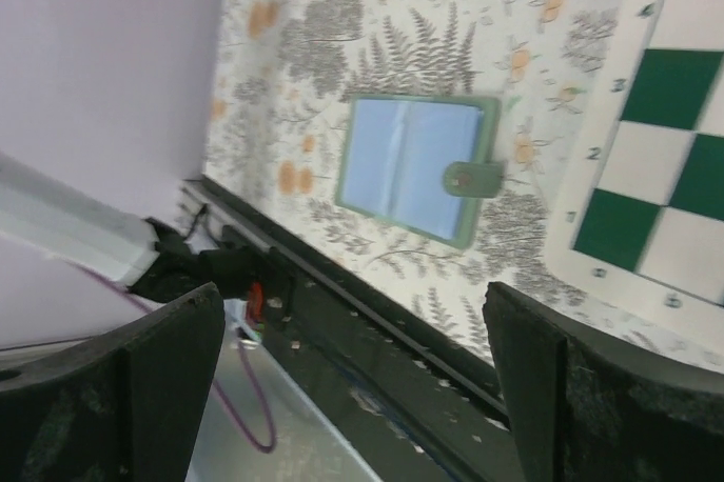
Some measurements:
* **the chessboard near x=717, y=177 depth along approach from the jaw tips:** 0.073 meters
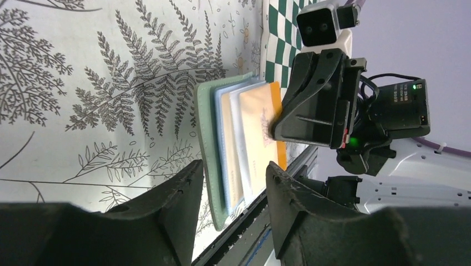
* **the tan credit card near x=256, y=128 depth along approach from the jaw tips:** 0.045 meters
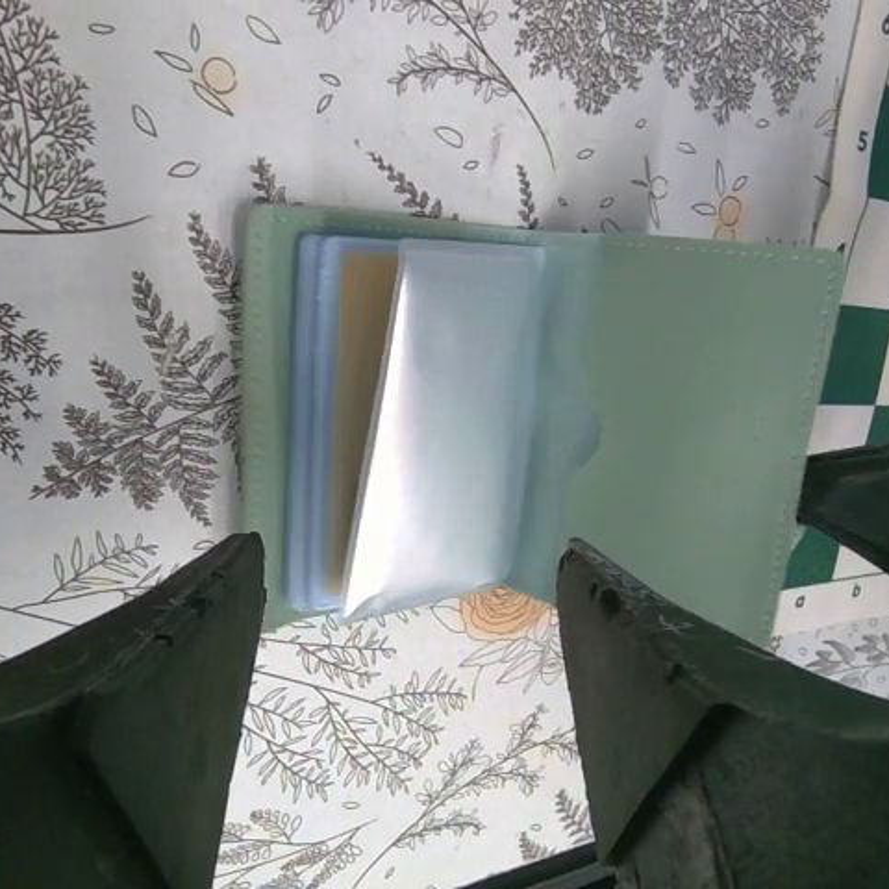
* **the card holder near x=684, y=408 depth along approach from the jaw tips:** 0.051 meters
